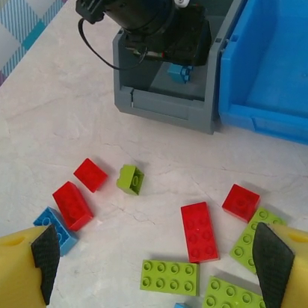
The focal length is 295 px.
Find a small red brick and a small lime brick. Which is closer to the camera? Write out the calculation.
Small red brick: at (241, 202), depth ≈ 33.0 cm
Small lime brick: at (130, 179), depth ≈ 38.3 cm
Depths: 33.0 < 38.3
Answer: small red brick
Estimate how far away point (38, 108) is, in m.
0.565
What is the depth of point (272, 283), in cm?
8.1
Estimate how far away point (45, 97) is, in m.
0.575
